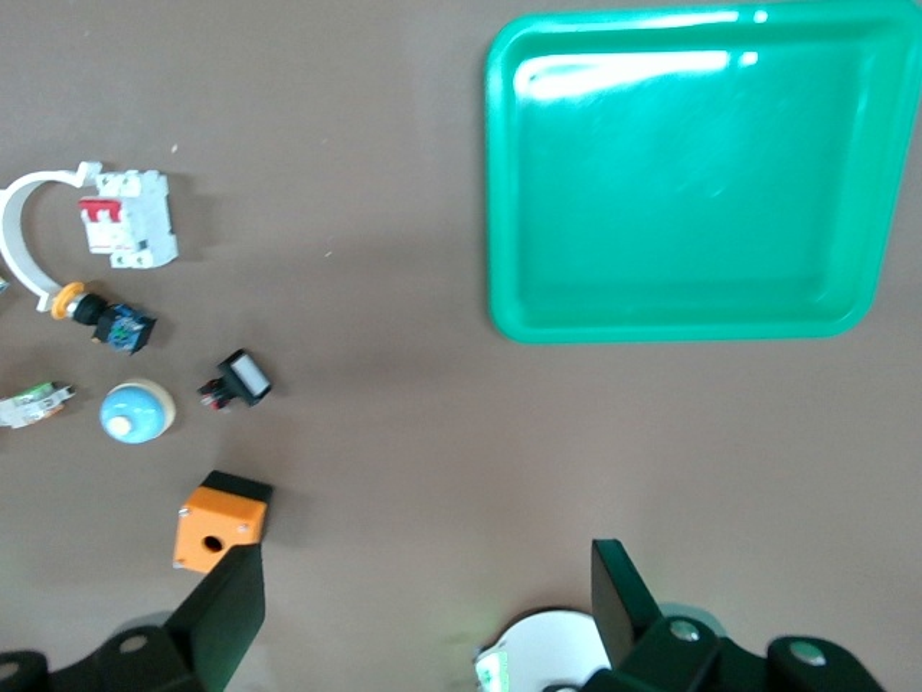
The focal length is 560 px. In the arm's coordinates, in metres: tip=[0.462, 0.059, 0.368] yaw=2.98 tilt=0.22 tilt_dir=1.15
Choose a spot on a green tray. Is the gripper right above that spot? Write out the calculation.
Green tray: at (677, 188)
Where the gripper would land: (472, 281)
Offset right in the picture: about 0.176 m
Offset up in the picture: about 0.083 m
Picture right, in the arm's axes = (cos(yaw), sin(yaw)) = (cos(2.98), sin(2.98)) = (-0.987, 0.161)
Picture up, in the arm's axes = (-sin(yaw), cos(yaw)) = (-0.161, -0.987)
Move = offset right * picture right + offset up * picture up = 0.176 * (-0.987, 0.161) + 0.083 * (-0.161, -0.987) = (-0.187, -0.054) m
Goal = tip + move = (0.462, 0.059) + (-0.187, -0.054) = (0.275, 0.005) m
Distance to move = sqrt((-0.187)^2 + (-0.054)^2) = 0.195 m
Lined up (within 0.02 m)? 0.195 >= 0.02, so no
